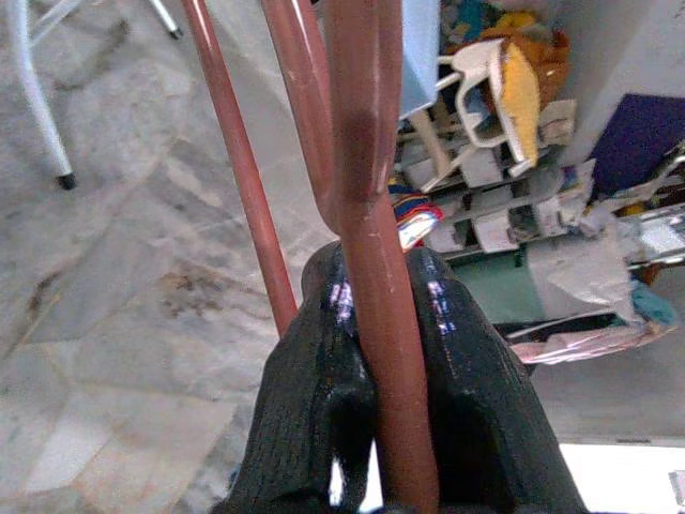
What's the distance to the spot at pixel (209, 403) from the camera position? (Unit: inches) 39.8in
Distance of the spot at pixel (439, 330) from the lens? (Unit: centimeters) 6.4cm
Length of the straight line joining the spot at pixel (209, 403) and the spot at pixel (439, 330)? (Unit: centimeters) 105.7cm
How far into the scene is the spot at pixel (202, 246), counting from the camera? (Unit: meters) 1.084m
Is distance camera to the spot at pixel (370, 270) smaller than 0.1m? Yes
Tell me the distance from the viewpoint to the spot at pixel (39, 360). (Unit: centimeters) 75.3cm
